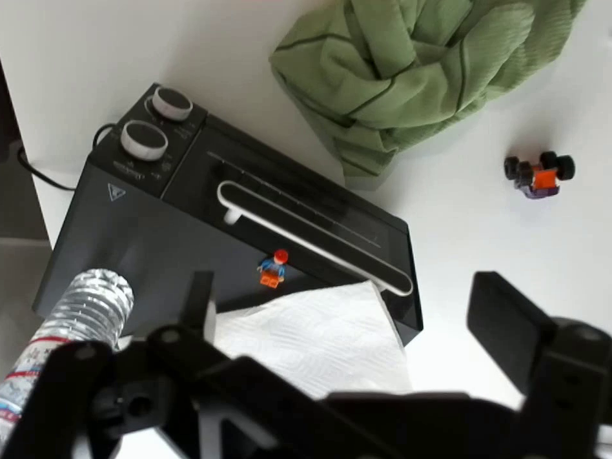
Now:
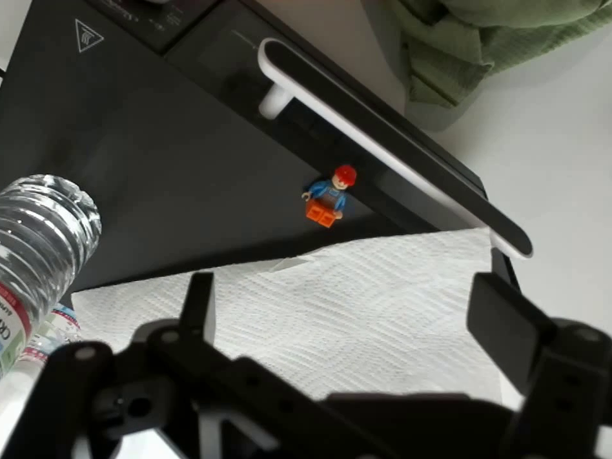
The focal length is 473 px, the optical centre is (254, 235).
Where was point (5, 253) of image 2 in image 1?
[82, 327]
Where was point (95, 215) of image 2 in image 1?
[128, 289]
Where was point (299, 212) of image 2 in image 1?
[257, 279]
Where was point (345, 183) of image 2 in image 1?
[281, 261]
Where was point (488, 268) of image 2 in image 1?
[381, 304]
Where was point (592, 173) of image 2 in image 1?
[493, 210]
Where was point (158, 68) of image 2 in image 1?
[159, 205]
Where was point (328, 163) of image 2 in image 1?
[271, 247]
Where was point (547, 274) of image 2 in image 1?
hidden
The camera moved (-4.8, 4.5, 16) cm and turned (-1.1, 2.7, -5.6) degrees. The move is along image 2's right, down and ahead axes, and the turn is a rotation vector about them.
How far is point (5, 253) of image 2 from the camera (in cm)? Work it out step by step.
Same point in image 1: (82, 327)
Lens distortion: small
Without the rotation = (82, 327) rotated by (1.1, -2.7, 5.6) degrees = (49, 301)
Parallax in y = 301 - 253 = 48 px
Pixels from centre = 301 - 235 = 66 px
Depth = (focal length × move down - pixels from centre × move ahead) / parallax = (473 × 4.5 - 66 × 16) / 48 = (2128.5 - 1056) / 48 = 1072.5 / 48 = 22.3 cm
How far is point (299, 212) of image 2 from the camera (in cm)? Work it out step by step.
Same point in image 1: (257, 279)
Lens distortion: small
Without the rotation = (257, 279) rotated by (1.1, -2.7, 5.6) degrees = (231, 269)
Parallax in x = 231 - 299 = -68 px
Pixels from centre = 231 - 254 = -23 px
Depth = (focal length × move right - pixels from centre × move ahead) / parallax = (473 × (-4.8) - (-23) × 16) / (-68) = (-2270.4 - (-368)) / (-68) = -1902.4 / (-68) = 28.0 cm
